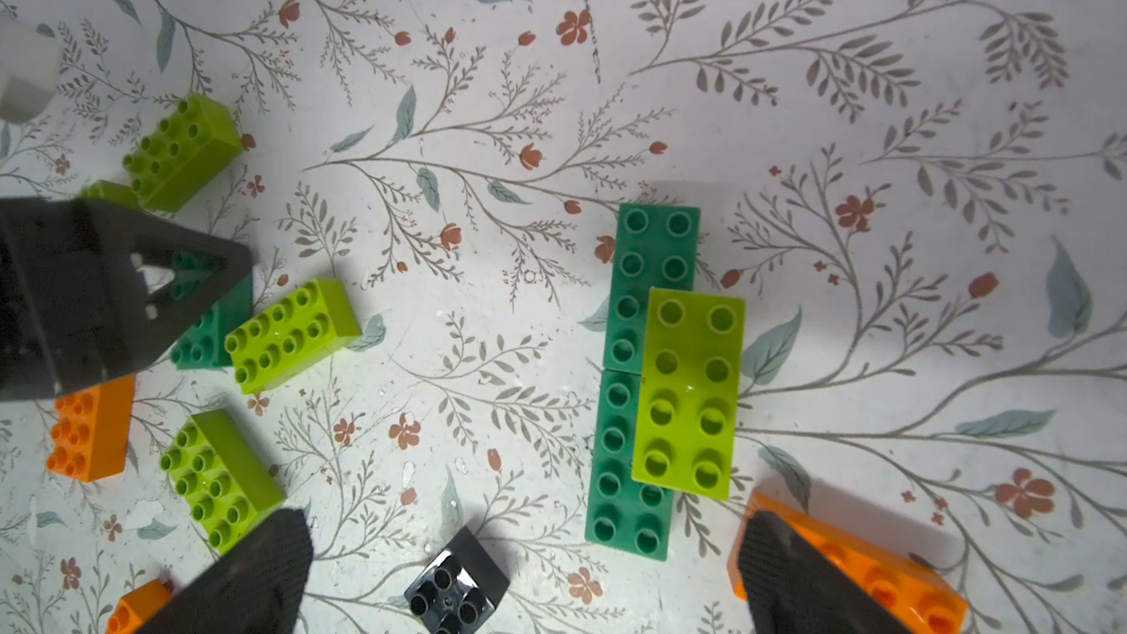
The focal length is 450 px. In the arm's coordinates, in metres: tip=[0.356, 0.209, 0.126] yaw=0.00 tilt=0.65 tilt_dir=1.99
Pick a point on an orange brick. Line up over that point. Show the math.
Orange brick: pixel (905, 586)
Spot straight below the gripper: (596, 446)
Offset right in the picture: about 0.102 m
Offset up in the picture: about -0.036 m
Picture right, in the arm's axes = (cos(yaw), sin(yaw)) = (cos(0.00), sin(0.00)) = (1.000, 0.000)
Picture up, in the arm's axes = (-sin(yaw), cos(yaw)) = (0.000, 1.000)
Move = offset right * picture right + offset up * picture up = 0.102 * (1.000, 0.000) + (-0.036) * (0.000, 1.000) = (0.102, -0.036) m
Goal = tip + move = (0.356, 0.209) + (0.102, -0.036) = (0.458, 0.173) m
Distance to move = sqrt(0.102^2 + (-0.036)^2) = 0.108 m
Lined up to begin with (within 0.02 m)? 0.108 >= 0.02, so no
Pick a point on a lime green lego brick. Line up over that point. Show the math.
Lime green lego brick: pixel (694, 322)
Spot straight below the gripper: (596, 446)
Offset right in the picture: about 0.038 m
Offset up in the picture: about 0.046 m
Picture right, in the arm's axes = (cos(yaw), sin(yaw)) = (cos(0.00), sin(0.00)) = (1.000, 0.000)
Picture up, in the arm's axes = (-sin(yaw), cos(yaw)) = (0.000, 1.000)
Move = offset right * picture right + offset up * picture up = 0.038 * (1.000, 0.000) + 0.046 * (0.000, 1.000) = (0.038, 0.046) m
Goal = tip + move = (0.356, 0.209) + (0.038, 0.046) = (0.394, 0.255) m
Distance to move = sqrt(0.038^2 + 0.046^2) = 0.060 m
Lined up to begin with (within 0.02 m)? 0.060 >= 0.02, so no
